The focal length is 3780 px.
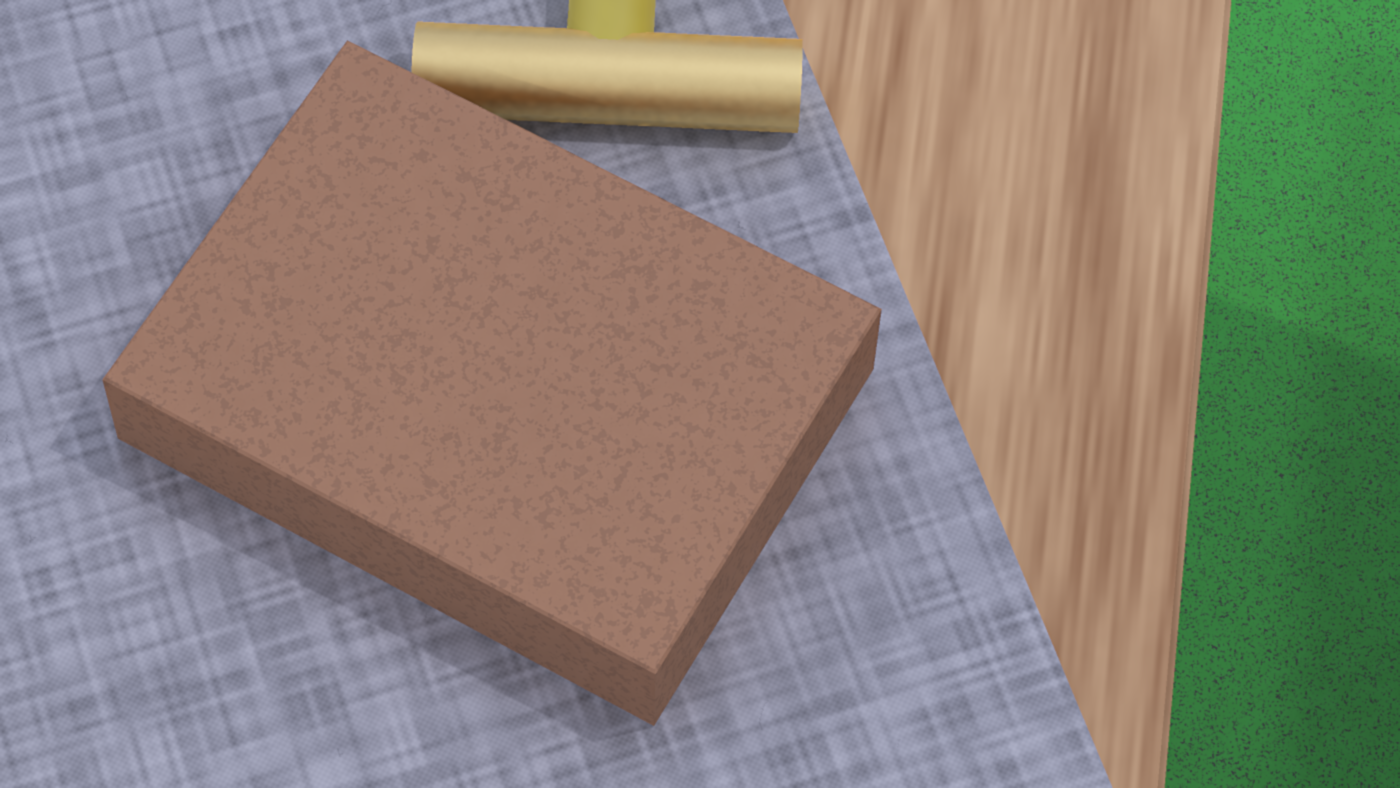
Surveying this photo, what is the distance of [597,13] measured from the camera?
107.6cm

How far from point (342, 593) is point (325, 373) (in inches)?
2.38

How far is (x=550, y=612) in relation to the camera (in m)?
0.978

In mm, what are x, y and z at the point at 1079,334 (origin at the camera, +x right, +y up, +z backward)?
(107, 17, -1061)

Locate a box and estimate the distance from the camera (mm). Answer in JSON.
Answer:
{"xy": [496, 378], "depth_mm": 1008}

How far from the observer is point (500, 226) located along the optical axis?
3.378ft

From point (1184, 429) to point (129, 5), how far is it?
0.330 metres

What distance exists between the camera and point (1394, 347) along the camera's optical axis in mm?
1983

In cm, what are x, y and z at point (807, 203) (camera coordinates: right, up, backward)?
(3.1, 5.4, -107.8)

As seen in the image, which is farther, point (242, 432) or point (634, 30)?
point (634, 30)

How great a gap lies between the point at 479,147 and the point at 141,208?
104 millimetres

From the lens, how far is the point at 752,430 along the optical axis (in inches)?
39.49

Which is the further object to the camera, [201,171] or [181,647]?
[201,171]

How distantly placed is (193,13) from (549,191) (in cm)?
13.8

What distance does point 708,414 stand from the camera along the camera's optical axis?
1005 millimetres

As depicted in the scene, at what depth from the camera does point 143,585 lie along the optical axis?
1020 millimetres

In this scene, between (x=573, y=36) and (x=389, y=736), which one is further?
(x=573, y=36)

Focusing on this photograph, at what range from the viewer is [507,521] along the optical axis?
0.990 m
